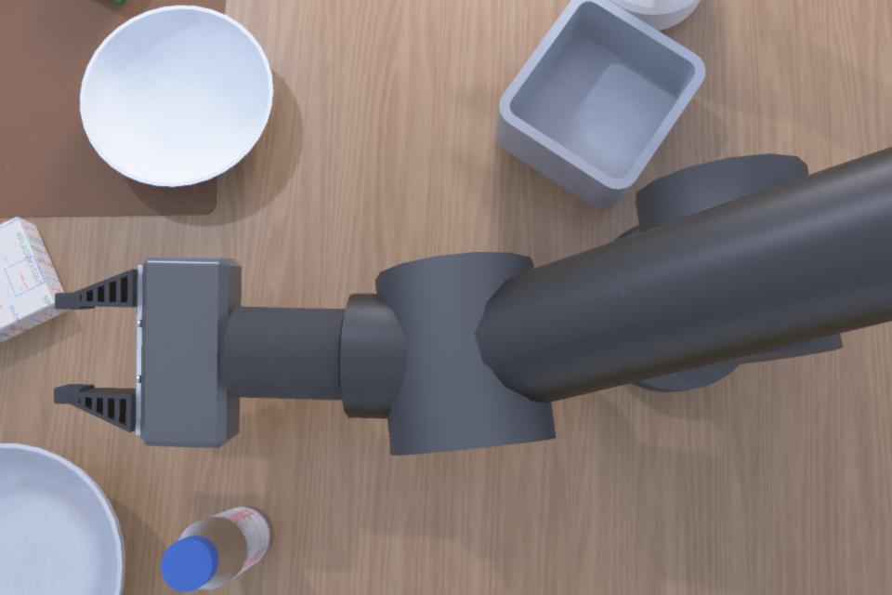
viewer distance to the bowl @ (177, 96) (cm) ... 62.6
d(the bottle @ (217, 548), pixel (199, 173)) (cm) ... 29.6
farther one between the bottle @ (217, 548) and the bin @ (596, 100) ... bin
